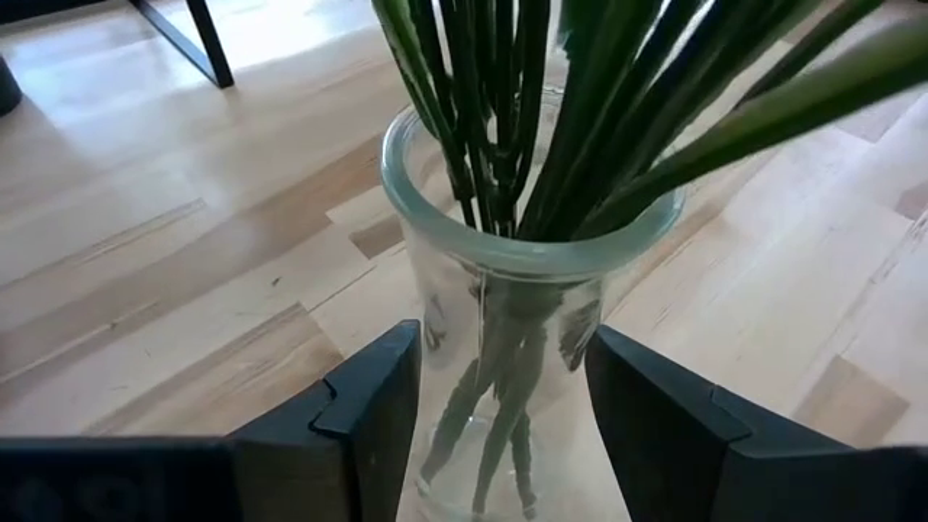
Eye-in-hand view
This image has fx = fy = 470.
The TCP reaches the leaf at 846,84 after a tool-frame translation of 2.9 cm right, 5.6 cm up and 4.6 cm back.
